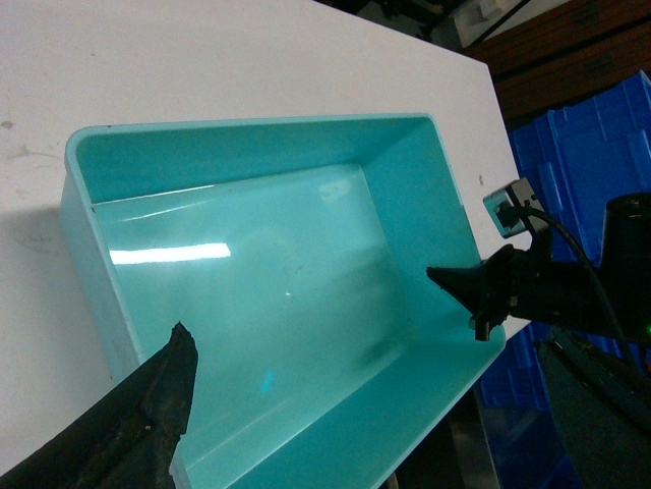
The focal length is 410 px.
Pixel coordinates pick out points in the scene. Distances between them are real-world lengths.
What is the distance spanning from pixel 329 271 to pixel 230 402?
150mm

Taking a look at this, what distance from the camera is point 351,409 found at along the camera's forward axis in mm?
352

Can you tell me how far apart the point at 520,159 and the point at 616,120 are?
17.8 centimetres

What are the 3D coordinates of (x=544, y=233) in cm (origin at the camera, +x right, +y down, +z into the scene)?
(17.0, -1.6, 33.0)

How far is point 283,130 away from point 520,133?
77.2 centimetres

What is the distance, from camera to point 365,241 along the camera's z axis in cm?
43.7

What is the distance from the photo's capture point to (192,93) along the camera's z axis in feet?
1.108

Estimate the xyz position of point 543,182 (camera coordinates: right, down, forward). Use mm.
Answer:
(422, -144, 825)

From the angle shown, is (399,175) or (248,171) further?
(399,175)

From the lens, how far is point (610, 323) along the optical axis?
0.292m

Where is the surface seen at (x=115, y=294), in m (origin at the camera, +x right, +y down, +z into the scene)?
(-0.090, 0.017, 0.169)

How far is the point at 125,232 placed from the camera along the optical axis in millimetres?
276

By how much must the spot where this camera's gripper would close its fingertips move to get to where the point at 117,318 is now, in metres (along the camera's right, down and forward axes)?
(-0.104, 0.006, 0.080)

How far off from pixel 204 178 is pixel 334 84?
226 mm

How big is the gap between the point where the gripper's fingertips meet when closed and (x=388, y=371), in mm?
326

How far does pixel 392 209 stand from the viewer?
445 mm

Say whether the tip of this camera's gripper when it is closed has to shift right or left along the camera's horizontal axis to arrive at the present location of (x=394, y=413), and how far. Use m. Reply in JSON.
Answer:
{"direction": "right", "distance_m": 0.039}

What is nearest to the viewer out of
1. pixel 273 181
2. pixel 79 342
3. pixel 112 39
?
pixel 79 342

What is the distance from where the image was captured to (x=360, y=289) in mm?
419

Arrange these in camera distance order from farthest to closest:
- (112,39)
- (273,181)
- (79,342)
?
(273,181), (112,39), (79,342)

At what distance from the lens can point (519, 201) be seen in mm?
322

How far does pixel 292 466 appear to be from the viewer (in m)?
0.292

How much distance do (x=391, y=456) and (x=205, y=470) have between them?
4.99 inches

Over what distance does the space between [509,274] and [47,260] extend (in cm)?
34.2

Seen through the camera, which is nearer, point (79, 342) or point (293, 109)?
point (79, 342)

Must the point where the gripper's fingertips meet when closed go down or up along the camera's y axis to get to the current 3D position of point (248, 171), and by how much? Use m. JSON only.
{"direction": "up", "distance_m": 0.089}

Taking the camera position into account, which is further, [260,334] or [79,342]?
[260,334]
